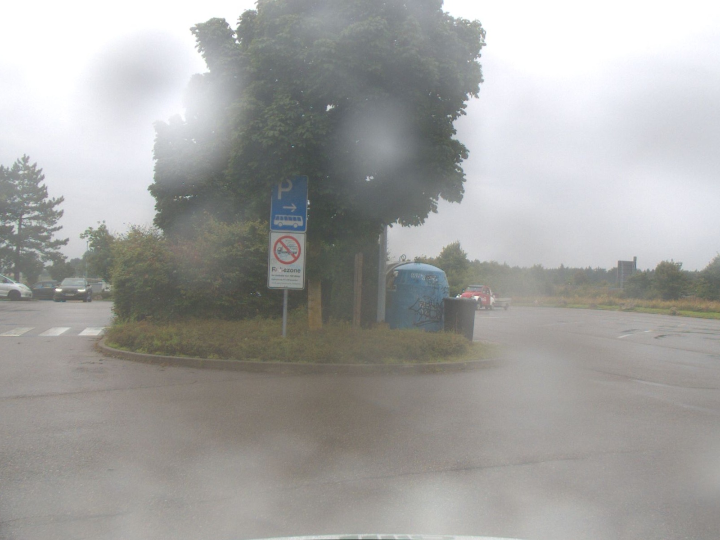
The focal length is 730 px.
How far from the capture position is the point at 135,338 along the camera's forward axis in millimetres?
12426

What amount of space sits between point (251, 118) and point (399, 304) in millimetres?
6419

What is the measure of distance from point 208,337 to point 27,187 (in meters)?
61.8

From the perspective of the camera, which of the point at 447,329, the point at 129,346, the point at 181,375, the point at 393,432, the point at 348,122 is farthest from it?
the point at 447,329

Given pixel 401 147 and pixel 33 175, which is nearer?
pixel 401 147

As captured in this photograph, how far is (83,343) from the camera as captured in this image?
1423cm

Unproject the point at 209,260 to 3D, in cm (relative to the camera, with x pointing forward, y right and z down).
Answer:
(1578, -326, -20)

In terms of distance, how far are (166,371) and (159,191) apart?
501 inches

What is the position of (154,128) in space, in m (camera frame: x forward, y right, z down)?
(22.60, -6.40, -4.21)

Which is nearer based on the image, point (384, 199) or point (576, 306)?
point (384, 199)

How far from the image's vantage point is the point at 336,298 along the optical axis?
1698cm

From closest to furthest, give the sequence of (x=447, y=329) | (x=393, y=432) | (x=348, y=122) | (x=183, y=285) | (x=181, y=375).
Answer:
(x=393, y=432)
(x=181, y=375)
(x=348, y=122)
(x=447, y=329)
(x=183, y=285)

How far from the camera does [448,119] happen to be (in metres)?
13.8

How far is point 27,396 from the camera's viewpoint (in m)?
8.28

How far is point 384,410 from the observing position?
801 cm

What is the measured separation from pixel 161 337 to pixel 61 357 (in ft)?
5.35

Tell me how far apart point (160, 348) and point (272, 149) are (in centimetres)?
353

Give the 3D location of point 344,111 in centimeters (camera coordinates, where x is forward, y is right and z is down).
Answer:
(1148, -25, -238)

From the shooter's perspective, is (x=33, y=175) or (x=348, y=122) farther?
(x=33, y=175)

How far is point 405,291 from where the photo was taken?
54.4 feet

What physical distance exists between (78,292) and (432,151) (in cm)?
3752

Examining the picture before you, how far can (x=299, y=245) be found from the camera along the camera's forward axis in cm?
1195

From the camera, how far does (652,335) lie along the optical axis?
24.0m
